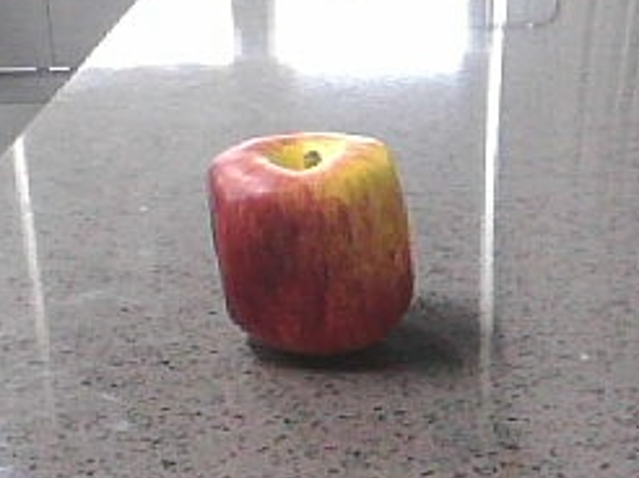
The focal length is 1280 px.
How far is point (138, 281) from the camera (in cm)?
48.1
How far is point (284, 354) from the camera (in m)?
0.417
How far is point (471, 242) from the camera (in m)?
0.504
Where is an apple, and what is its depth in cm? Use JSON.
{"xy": [313, 245], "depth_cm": 38.8}
